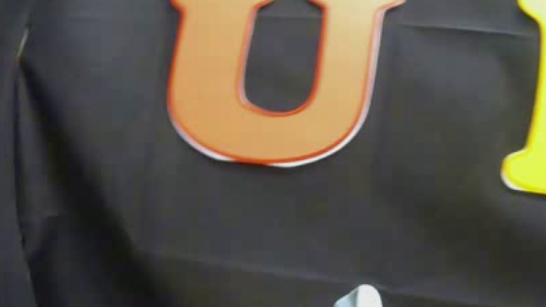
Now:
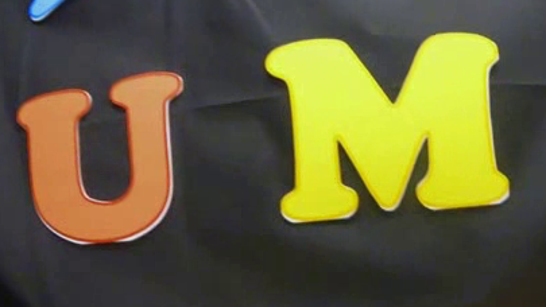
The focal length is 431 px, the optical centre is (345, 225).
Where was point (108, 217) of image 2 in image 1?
[267, 132]
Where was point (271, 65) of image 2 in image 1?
[525, 0]
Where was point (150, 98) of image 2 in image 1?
[360, 2]
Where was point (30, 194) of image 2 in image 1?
[166, 86]
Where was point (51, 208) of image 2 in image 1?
[191, 107]
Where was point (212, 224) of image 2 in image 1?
[407, 168]
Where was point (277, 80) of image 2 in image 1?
[528, 18]
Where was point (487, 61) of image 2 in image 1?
out of view
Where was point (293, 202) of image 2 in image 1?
[518, 164]
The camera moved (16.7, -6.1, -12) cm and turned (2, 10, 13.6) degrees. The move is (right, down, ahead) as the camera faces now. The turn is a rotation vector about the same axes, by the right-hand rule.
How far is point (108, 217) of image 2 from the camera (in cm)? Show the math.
In image 1: (267, 132)
Lens distortion: too large to triangulate
Estimated depth ≈ 61.6 cm
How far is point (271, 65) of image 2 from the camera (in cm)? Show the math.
In image 1: (525, 0)
Lens distortion: too large to triangulate
Estimated depth ≈ 58.1 cm
